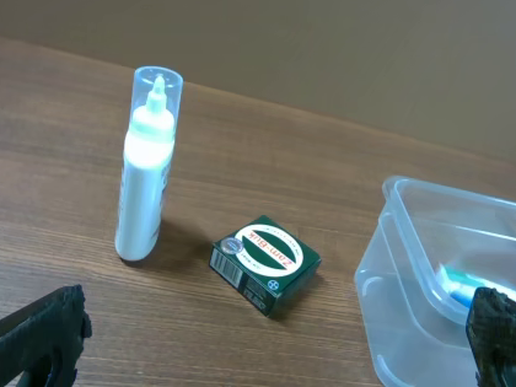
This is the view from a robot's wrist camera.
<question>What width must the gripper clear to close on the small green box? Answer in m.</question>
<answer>around 0.066 metres</answer>
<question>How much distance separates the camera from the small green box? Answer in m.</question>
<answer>around 0.297 metres</answer>
